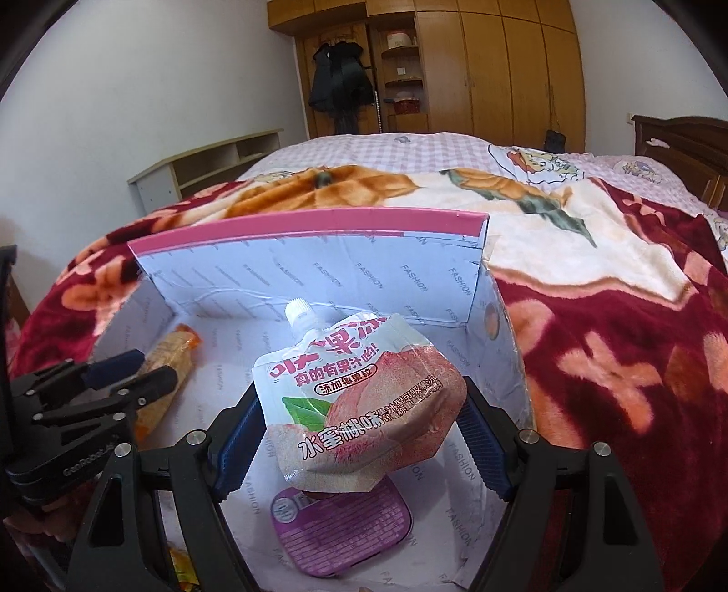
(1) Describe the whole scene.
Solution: In a bedroom, black gripper jaws hold a peach-flavoured pouch over an open white box with a pink edge, which has a purple item and other packaged things inside. The box rests on a dark red and cream floral blanket, and a second gripper is visible on the left. Behind are a bed with checked bedding and a tall wooden wardrobe.
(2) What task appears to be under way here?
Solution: A gripper is holding a pouch over an open box, either putting it in or taking it out.
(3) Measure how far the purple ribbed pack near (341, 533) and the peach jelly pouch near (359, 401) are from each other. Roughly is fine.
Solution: 64 mm
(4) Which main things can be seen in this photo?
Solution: Gripper, pouch, open box, purple pack, blanket, bed, wardrobe
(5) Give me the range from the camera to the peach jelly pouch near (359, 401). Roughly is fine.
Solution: 89 mm
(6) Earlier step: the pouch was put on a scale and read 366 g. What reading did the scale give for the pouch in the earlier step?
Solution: The scale read 366 g for the pouch.
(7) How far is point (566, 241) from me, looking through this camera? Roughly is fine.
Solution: 298 mm
